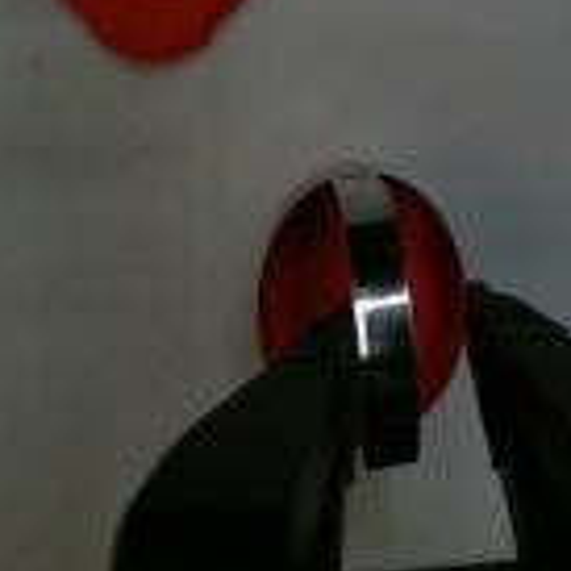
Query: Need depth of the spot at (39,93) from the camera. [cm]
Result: 19.9 cm.
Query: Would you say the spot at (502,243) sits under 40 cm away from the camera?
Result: Yes.
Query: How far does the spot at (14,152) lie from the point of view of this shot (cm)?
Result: 20.1 cm.
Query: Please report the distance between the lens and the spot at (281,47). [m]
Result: 0.191 m.
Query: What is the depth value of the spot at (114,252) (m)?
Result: 0.202 m.
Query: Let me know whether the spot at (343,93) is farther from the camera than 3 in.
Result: Yes.
